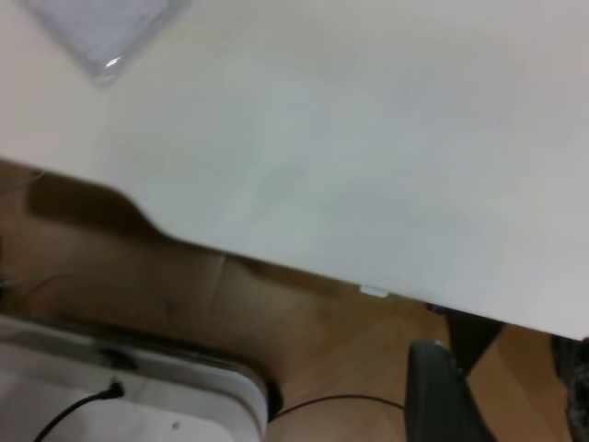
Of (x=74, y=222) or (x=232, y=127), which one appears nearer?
(x=232, y=127)

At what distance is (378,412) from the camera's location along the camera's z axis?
1250 millimetres

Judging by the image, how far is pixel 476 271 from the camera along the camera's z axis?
0.421 m

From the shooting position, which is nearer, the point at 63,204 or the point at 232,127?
the point at 232,127

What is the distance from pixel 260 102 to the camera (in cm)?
42.9

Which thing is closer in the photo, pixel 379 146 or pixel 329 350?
pixel 379 146

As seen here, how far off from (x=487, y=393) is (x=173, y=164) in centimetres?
110.5

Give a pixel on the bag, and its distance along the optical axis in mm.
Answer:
(101,32), 431 mm

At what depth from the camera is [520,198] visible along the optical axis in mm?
425

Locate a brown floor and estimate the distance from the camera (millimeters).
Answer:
[305, 331], 1248 millimeters

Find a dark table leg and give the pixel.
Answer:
(470,336)

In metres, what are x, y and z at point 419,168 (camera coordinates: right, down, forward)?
(0.098, -0.043, 0.426)

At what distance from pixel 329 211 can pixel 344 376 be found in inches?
35.63

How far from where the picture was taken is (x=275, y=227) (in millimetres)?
424

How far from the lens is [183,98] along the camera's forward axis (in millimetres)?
428

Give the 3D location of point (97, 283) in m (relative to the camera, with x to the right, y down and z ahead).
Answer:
(-0.429, 0.128, 1.255)

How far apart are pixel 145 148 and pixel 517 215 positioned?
28.5cm

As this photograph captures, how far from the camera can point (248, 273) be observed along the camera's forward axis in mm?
1248

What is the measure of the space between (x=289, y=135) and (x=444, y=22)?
0.148 metres

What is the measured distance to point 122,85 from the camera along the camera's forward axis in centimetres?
42.9
